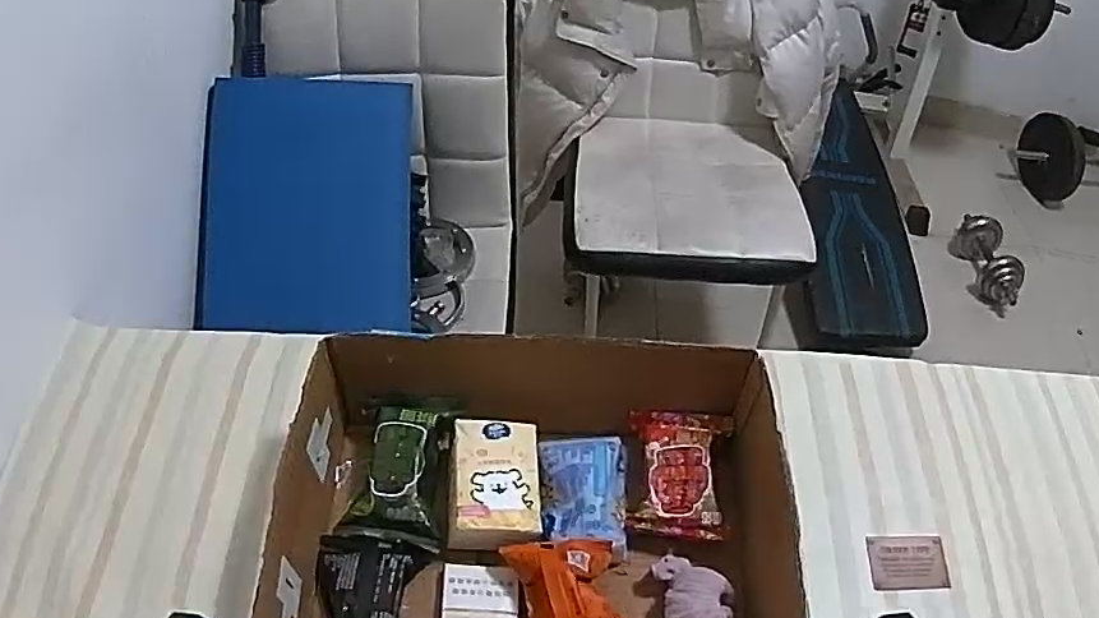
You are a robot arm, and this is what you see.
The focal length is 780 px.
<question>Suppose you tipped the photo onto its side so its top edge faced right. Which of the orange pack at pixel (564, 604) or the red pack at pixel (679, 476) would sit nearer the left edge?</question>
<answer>The orange pack.</answer>
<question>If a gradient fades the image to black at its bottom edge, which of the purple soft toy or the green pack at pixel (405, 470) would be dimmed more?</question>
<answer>The purple soft toy.</answer>
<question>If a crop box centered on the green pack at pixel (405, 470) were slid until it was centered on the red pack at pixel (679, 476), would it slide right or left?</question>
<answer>Right.</answer>
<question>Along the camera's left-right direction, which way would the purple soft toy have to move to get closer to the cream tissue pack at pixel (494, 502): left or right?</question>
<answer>Left.</answer>
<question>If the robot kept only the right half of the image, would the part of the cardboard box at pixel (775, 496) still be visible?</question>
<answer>Yes.</answer>
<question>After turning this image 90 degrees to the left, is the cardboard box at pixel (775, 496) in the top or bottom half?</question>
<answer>Top.</answer>
